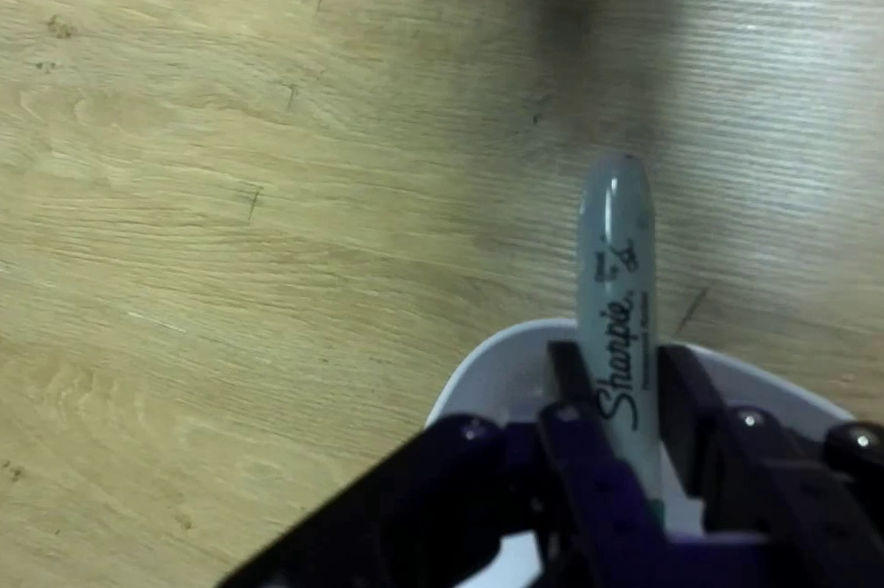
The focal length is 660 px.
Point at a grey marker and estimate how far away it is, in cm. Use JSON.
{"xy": [615, 213], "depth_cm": 17.4}
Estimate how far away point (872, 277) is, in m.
0.271
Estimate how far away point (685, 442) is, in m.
0.146
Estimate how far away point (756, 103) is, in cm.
29.2
